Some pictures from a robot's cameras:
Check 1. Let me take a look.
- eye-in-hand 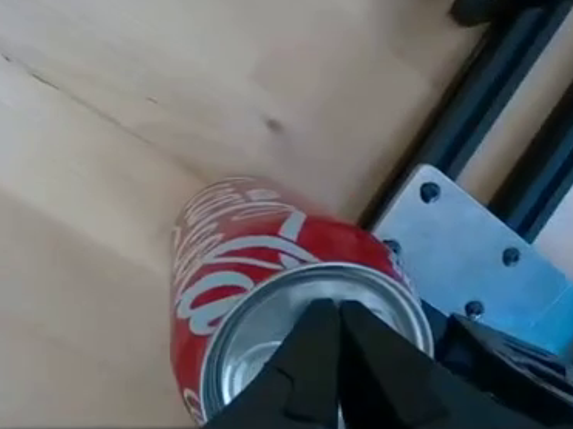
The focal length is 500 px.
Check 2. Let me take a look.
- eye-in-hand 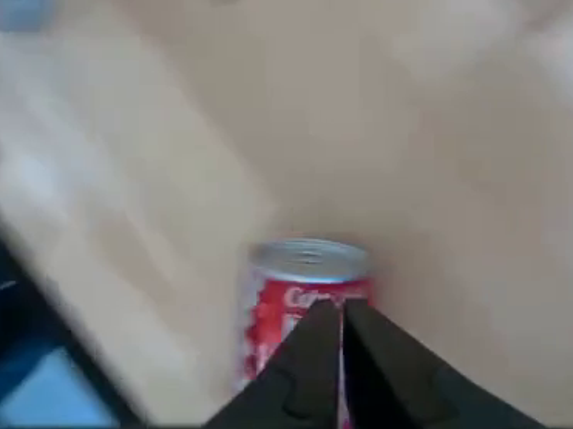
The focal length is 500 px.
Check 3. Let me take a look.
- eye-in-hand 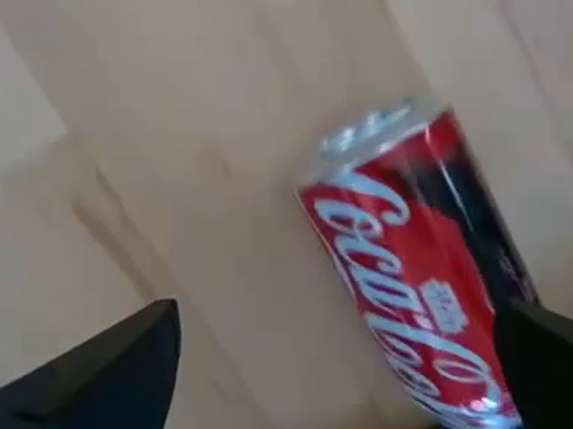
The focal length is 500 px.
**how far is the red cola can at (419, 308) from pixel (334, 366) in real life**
around 7.2cm

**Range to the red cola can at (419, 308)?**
around 17.7cm

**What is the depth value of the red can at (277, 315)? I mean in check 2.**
around 22.1cm

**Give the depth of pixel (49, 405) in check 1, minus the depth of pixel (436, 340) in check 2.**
-3.6cm

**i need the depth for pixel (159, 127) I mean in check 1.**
around 20.1cm

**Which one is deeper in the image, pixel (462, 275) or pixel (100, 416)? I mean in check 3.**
pixel (462, 275)

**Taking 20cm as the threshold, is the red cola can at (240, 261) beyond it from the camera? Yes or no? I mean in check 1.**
no

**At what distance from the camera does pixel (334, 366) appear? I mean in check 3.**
around 23.3cm

